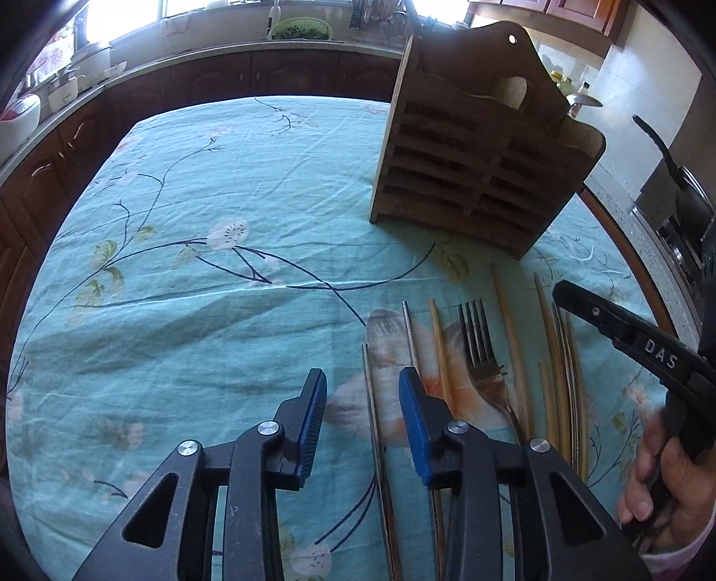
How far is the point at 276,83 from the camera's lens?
0.881 meters

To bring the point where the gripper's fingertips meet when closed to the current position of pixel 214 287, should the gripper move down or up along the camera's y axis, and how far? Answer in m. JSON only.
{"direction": "up", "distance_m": 0.045}

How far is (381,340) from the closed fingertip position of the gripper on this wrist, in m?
0.038

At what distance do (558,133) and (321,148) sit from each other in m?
0.239

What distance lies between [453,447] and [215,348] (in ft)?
0.426

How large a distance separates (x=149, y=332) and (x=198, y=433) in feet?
0.231

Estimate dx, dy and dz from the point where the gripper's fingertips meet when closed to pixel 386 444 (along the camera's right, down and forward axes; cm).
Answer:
(1.4, 3.8, 0.2)

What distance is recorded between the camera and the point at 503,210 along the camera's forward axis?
0.633ft

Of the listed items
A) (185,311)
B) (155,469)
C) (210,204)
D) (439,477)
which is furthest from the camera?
(210,204)

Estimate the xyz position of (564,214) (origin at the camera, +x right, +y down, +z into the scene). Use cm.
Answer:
(31.6, -13.9, 32.8)

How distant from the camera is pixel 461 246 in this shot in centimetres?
22.2

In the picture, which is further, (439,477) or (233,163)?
(233,163)

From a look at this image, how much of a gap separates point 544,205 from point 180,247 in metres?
0.282

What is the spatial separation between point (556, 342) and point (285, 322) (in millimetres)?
211

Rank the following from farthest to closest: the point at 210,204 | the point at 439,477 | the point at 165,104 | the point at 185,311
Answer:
the point at 165,104, the point at 210,204, the point at 185,311, the point at 439,477

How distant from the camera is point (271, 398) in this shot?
13.4 centimetres

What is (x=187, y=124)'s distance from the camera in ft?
0.931

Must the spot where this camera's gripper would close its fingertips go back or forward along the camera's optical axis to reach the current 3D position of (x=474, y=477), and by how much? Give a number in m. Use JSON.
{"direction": "back", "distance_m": 0.073}

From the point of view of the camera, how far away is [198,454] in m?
0.063

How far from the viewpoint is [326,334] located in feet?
0.523

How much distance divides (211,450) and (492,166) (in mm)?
218

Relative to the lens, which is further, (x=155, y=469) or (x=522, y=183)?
(x=522, y=183)

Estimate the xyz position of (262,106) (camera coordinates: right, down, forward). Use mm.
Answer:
(-148, -301, 327)

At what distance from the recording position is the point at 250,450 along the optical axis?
6.8cm

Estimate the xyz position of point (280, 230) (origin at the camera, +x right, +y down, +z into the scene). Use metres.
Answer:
(-0.058, -0.054, 0.195)

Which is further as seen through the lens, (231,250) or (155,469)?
(231,250)

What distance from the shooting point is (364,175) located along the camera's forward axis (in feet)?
0.825
